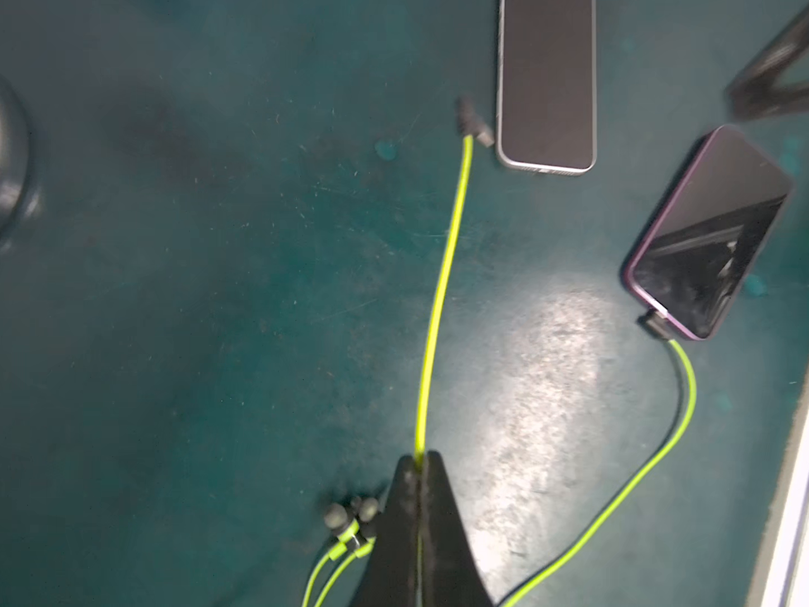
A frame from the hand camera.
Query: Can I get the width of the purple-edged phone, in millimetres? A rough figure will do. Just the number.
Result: 79
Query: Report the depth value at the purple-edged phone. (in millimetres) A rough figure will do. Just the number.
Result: 273
